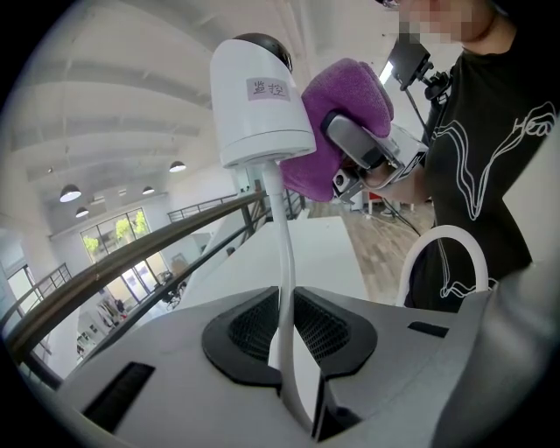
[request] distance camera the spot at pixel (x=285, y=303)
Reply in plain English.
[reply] The estimated depth of the spot at pixel (x=285, y=303) from the camera is 10.2 cm.
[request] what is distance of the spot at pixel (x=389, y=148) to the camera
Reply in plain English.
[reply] The camera is separated from the spot at pixel (x=389, y=148) by 13.0 cm.
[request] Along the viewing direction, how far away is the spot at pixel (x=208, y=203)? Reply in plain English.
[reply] The z-distance from the camera to the spot at pixel (x=208, y=203) is 554.0 cm.
